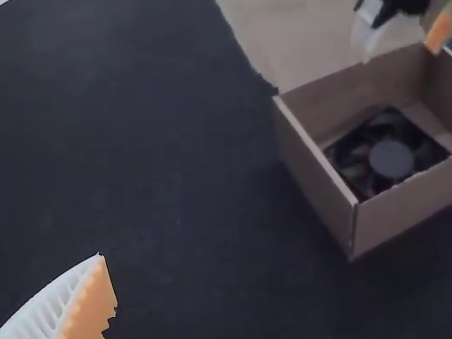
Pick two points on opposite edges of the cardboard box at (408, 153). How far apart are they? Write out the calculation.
True span ≈ 15.0 cm
Opposite edges: (358, 65), (440, 208)
Span in pixels = √((440 − 358)² + (208 − 65)²) = 165 px
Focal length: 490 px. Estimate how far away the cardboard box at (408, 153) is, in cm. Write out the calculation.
Depth = focal length × true span / span in pixels = 490 × 15.0 / 165 = 44.5 cm
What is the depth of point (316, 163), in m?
0.37
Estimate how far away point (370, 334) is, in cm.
37.4
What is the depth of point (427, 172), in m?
0.36
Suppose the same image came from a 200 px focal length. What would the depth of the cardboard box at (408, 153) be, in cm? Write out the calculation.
Depth = focal length × true span / span in pixels = 200 × 15.0 / 165 = 18.2 cm
